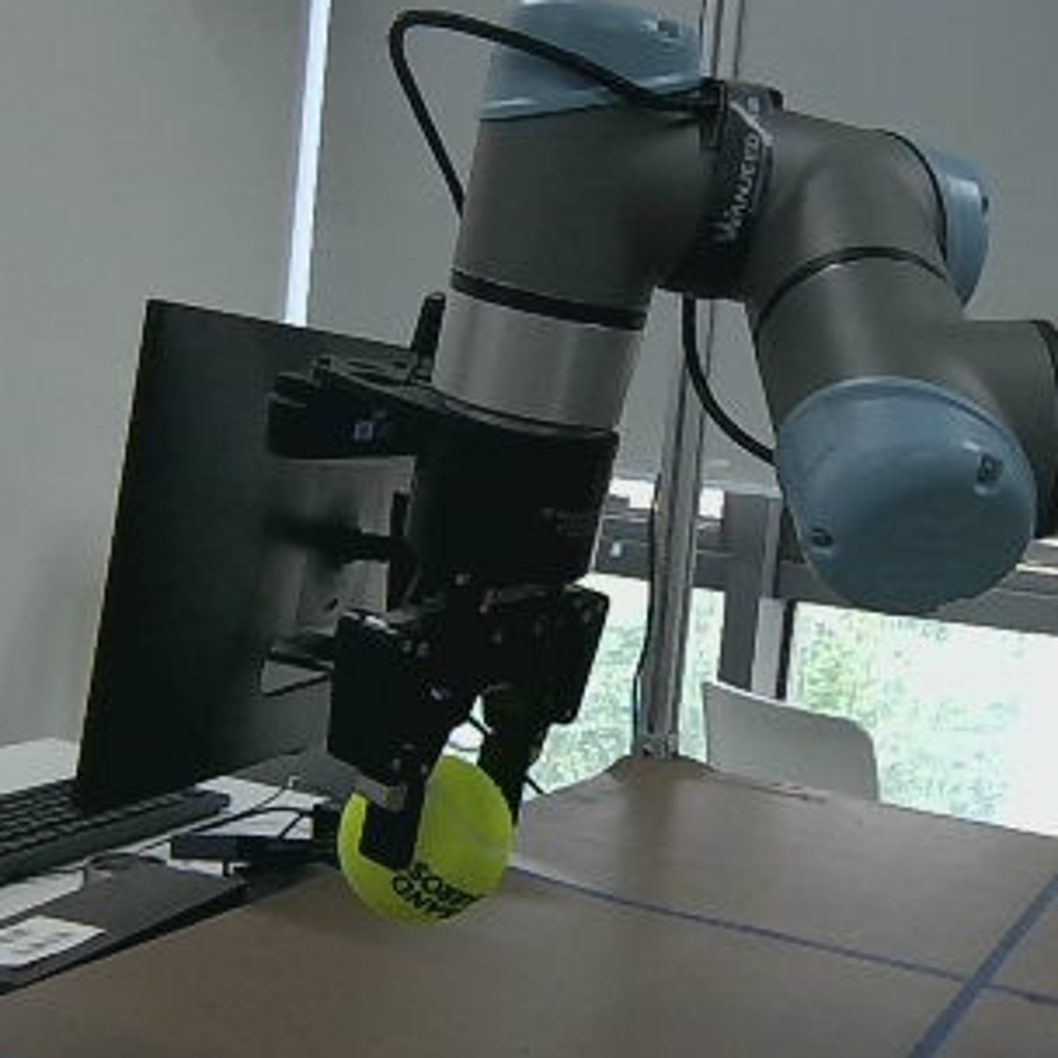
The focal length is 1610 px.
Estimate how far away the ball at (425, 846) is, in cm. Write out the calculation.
Physical size ≈ 6.6 cm
Edges: (348, 881), (507, 810)
Size in pixels = √((507 − 348)² + (881 − 810)²) = 174 px
Depth = focal length × physical size ÷ size in pixels = 1610 × 6.6 ÷ 174 = 61.1 cm
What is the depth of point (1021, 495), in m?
0.484
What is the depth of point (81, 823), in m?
1.307
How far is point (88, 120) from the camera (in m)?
2.404
